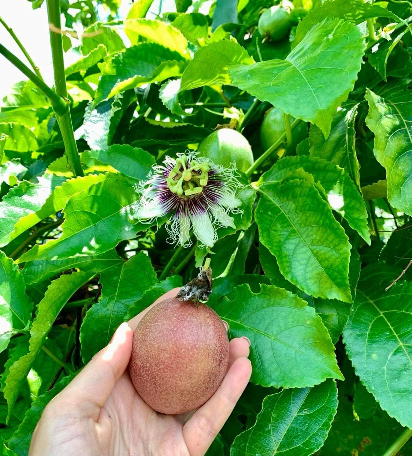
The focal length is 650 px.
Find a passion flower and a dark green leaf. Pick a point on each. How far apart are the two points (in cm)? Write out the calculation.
Passion flower: at (189, 198), depth ≈ 51.3 cm
Dark green leaf: at (41, 329), depth ≈ 47.1 cm
Offset across the image ≈ 14.4 cm
Depth offset = 51.3 - 47.1 = 4.2 cm
Distance = √(offset across the image² + depth offset²) = √(14.4² + 4.2²) = 15.0 cm
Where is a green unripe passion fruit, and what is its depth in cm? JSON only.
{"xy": [227, 149], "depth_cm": 51.5}
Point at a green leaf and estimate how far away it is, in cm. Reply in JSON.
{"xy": [308, 74], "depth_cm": 40.5}
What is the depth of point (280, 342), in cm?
45.4
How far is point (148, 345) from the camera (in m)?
0.45
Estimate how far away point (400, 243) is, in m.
0.55
